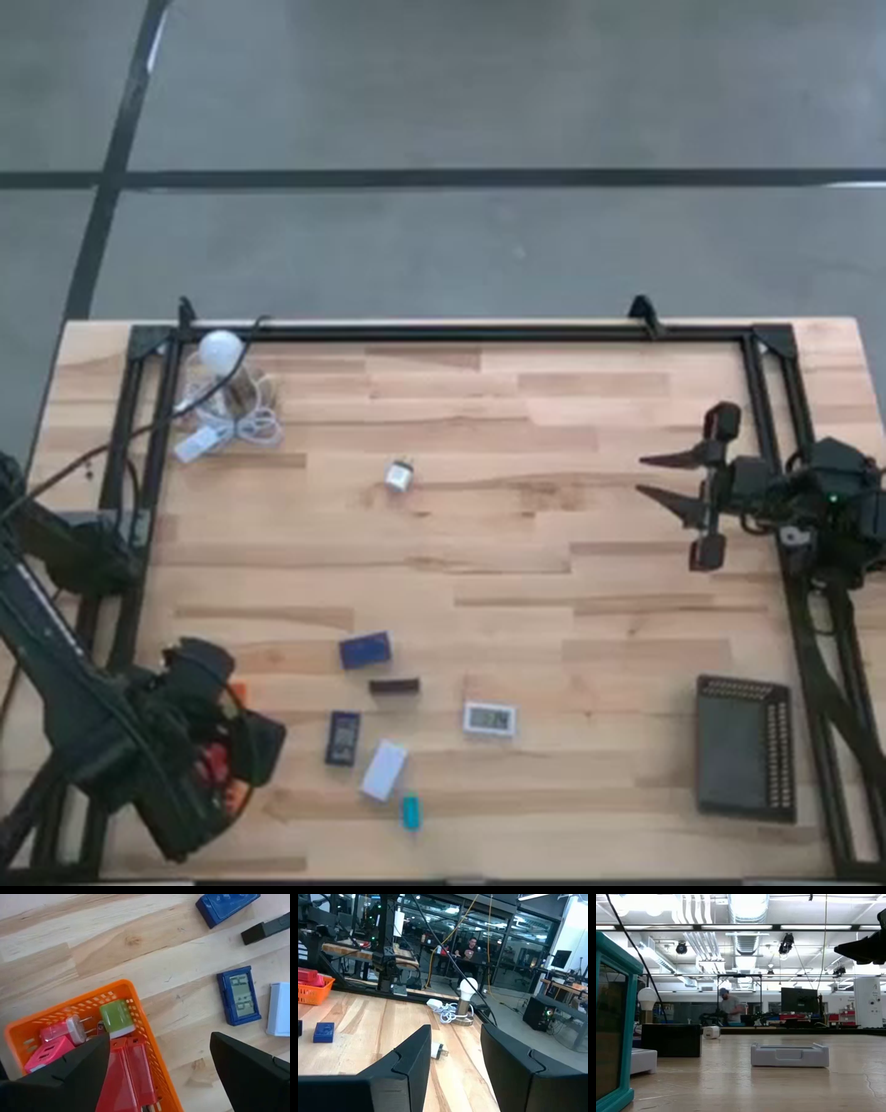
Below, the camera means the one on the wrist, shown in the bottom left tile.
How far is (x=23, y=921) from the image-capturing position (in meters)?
0.199

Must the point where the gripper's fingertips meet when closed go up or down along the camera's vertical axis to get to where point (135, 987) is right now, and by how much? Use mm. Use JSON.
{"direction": "up", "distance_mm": 37}

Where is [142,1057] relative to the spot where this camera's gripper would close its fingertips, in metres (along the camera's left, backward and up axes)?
(0.011, -0.050, -0.025)

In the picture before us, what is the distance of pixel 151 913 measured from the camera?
0.691 feet

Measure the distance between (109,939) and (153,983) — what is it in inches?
2.61

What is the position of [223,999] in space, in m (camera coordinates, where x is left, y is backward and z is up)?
(-0.088, -0.221, 0.004)

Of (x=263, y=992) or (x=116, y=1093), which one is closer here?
(x=116, y=1093)

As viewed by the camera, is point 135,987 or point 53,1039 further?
point 135,987

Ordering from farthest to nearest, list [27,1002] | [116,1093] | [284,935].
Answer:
[284,935], [27,1002], [116,1093]

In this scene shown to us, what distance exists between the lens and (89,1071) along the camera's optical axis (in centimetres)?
7.4

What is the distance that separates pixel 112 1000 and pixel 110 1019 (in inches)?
0.73

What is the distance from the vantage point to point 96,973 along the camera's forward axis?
0.208 m

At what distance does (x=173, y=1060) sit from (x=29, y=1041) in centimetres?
14.6

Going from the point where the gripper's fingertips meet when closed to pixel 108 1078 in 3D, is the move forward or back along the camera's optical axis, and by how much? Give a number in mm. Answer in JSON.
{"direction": "forward", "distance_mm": 46}

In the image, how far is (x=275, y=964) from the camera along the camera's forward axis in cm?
22.7

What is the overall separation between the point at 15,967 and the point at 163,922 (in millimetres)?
162

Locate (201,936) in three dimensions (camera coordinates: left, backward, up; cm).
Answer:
(-6.3, -21.8, 7.4)

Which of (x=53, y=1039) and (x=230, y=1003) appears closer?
(x=53, y=1039)

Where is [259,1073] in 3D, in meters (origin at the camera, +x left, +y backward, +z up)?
(-0.040, -0.069, -0.025)

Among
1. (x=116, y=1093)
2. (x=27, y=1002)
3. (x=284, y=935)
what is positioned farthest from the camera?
(x=284, y=935)

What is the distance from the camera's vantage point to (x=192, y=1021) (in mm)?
221

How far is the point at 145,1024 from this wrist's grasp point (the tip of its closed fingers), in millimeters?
52

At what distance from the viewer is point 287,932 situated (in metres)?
0.226

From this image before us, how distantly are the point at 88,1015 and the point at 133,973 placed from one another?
65mm

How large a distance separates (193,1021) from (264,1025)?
88mm

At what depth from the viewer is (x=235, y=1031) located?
22.7 cm

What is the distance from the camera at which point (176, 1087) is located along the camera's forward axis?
8.77 inches
